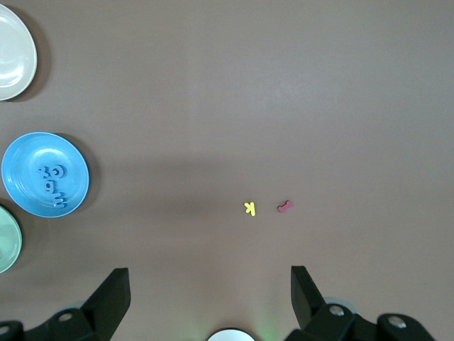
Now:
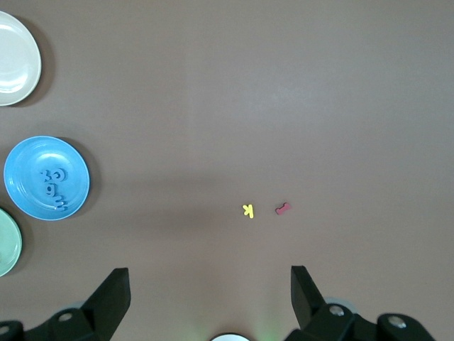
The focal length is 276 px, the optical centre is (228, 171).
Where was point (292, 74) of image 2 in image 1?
[297, 70]
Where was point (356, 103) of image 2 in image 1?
[362, 99]
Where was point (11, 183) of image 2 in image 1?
[10, 180]
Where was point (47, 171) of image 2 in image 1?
[46, 168]
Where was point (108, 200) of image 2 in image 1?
[108, 197]
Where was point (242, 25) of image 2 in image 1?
[245, 18]
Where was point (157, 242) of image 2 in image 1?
[158, 239]
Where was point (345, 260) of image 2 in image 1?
[346, 258]
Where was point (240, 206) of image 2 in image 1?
[242, 204]
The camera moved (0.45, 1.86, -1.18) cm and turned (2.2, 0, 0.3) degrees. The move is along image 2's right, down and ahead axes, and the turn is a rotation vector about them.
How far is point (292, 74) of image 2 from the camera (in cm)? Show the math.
Same point in image 1: (297, 70)
Lens distortion: small
Corrected for the turn = (297, 70) rotated by (-2.2, 0, -0.3) degrees = (296, 82)
Shift in y = 82 - 74 = 8 px, too small to triangulate
Estimated depth ~ 60.8 cm
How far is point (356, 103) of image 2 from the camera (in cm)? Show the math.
Same point in image 1: (362, 99)
Lens distortion: small
Corrected for the turn = (362, 99) rotated by (-2.2, 0, -0.3) degrees = (360, 110)
Shift in y = 110 - 103 = 7 px, too small to triangulate
Estimated depth ~ 61.5 cm
